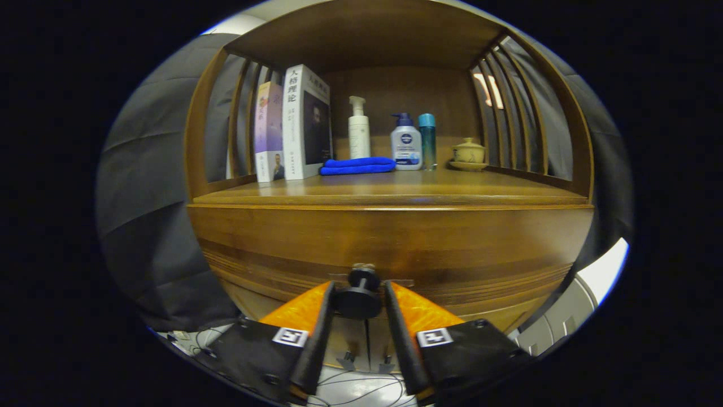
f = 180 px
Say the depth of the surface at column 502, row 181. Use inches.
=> about 8.0 in
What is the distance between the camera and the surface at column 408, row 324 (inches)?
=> about 3.1 in
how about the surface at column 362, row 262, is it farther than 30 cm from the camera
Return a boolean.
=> false
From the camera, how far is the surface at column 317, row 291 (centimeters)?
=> about 12.1 cm
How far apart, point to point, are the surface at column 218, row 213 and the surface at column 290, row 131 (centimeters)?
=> about 19.4 cm
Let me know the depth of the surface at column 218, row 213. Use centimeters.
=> about 17.3 cm
